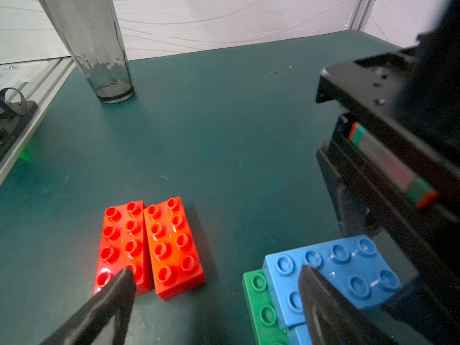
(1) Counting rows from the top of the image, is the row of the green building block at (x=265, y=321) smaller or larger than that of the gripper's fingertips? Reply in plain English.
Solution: The row number is larger for the green building block at (x=265, y=321).
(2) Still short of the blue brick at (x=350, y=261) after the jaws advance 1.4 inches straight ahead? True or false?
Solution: false
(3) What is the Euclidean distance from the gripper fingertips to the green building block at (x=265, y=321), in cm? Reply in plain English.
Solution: The green building block at (x=265, y=321) sits 5.0 centimeters from the gripper's fingertips.
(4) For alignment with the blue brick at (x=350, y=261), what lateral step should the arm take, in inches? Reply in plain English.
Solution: The sideways correction needed to align the end effector with the blue brick at (x=350, y=261) is 3.3 inches to the right.
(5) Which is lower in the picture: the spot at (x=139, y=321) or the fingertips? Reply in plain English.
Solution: In the picture, the spot at (x=139, y=321) appears lower than the fingertips.
